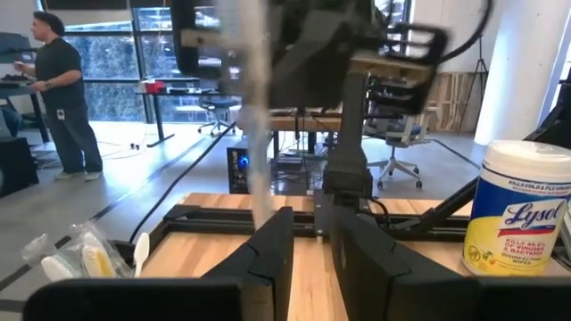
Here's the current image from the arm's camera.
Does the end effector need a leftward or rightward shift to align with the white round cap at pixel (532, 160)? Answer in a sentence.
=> It's right for the white round cap at pixel (532, 160).
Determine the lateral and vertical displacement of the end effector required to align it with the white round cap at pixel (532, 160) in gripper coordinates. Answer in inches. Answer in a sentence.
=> In the gripper's own frame, pointing the fingers straight at the white round cap at pixel (532, 160) calls for a shift of 12.4 in right and 2.8 in down.
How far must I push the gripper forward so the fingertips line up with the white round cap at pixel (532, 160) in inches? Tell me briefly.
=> Roughly 10.3 in ahead of the tips.
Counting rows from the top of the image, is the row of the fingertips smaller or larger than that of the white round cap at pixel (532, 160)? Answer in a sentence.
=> The row number is larger for the fingertips.
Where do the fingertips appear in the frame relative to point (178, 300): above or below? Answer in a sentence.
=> In the frame, the fingertips are above point (178, 300).
